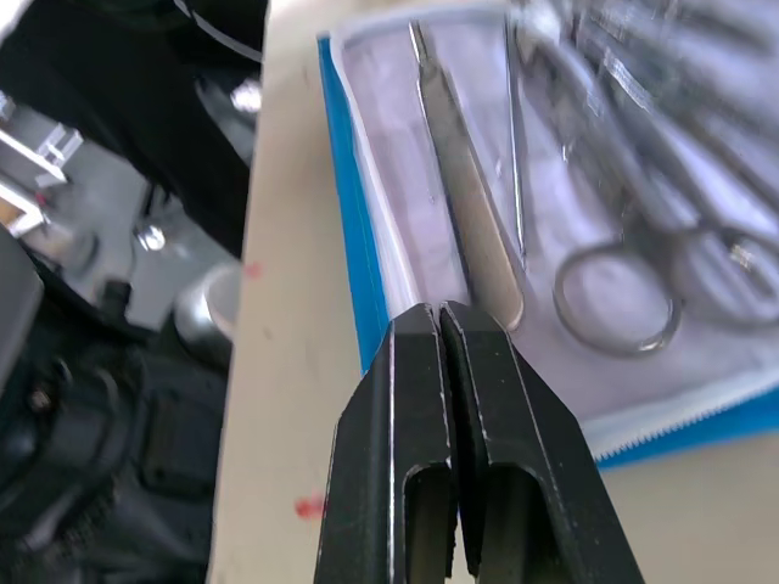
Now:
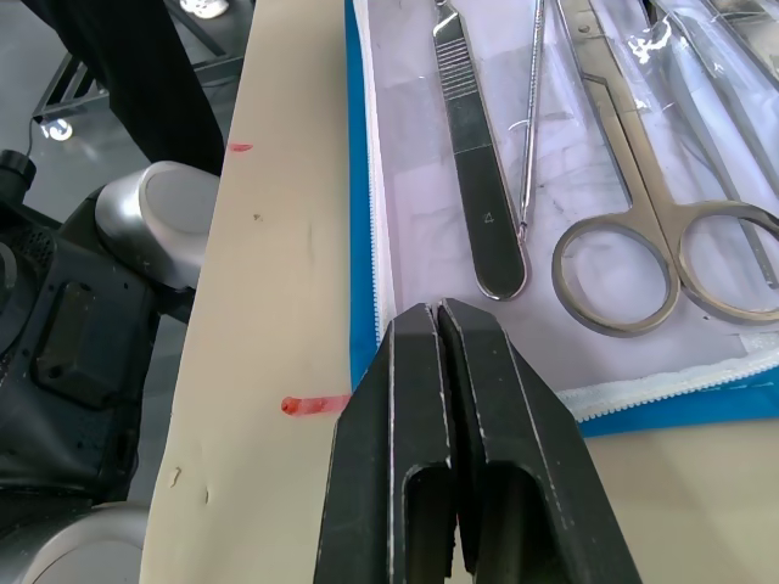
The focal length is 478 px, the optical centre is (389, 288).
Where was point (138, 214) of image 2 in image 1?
[208, 318]
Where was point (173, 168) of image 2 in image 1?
[231, 271]
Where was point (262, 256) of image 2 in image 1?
[274, 370]
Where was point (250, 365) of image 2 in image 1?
[272, 472]
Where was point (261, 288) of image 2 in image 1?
[275, 401]
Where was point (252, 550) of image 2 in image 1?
out of view
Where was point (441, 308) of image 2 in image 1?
on the gripper
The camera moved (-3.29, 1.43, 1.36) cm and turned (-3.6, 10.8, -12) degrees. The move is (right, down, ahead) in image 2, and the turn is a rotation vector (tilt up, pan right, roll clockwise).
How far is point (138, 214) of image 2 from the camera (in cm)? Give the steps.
Same point in image 1: (208, 318)
Lens distortion: small
With the camera's turn undone = (208, 318) rotated by (3.6, -10.8, 12) degrees = (97, 237)
Shift in x = 97 - 138 = -41 px
Pixels from centre = 97 - 389 = -292 px
Depth = (focal length * move right - pixels from centre * move ahead) / shift = (478 * (-3.29) - (-292) * 1.36) / (-41) = (-1572.62 - (-397.12)) / (-41) = -1175.5 / (-41) = 28.7 cm
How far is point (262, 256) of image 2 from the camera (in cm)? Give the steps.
Same point in image 1: (274, 370)
Lens distortion: small
With the camera's turn undone = (274, 370) rotated by (3.6, -10.8, 12) degrees = (162, 307)
Shift in x = 162 - 262 = -100 px
Pixels from centre = 162 - 389 = -227 px
Depth = (focal length * move right - pixels from centre * move ahead) / shift = (478 * (-3.29) - (-227) * 1.36) / (-100) = (-1572.62 - (-308.72)) / (-100) = -1263.9 / (-100) = 12.6 cm
